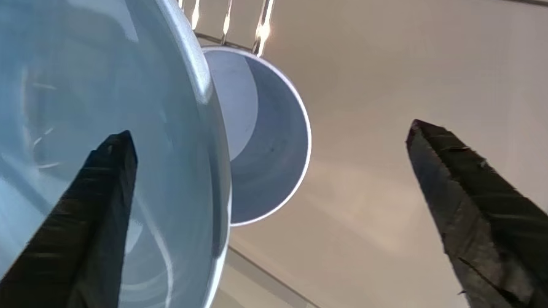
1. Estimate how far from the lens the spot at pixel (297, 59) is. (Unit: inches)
13.8 inches
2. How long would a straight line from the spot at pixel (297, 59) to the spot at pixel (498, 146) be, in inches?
6.6 inches
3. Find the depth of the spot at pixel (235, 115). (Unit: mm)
251 millimeters
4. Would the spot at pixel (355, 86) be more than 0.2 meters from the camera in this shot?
yes
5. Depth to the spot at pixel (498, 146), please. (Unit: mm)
270 millimeters
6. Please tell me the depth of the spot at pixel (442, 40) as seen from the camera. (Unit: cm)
27.7 centimeters
